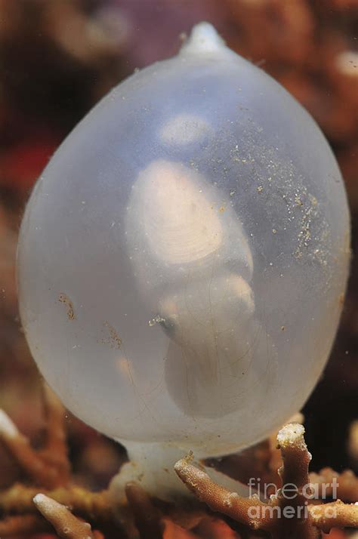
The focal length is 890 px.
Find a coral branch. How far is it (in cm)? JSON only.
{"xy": [55, 435], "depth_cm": 6.3}
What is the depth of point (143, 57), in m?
0.070
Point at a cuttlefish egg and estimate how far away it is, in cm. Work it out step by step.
Pixel: (187, 256)
Opposite edges: (160, 440), (217, 35)
Span in the image = sqrt((217 - 160)^2 + (440 - 35)^2) = 409 px
True span ≈ 2.2 cm
Depth = focal length * true span / span in the image = 890 * 2.2 / 409 = 4.8 cm
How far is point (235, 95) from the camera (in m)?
0.051
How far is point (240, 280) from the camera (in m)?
0.047
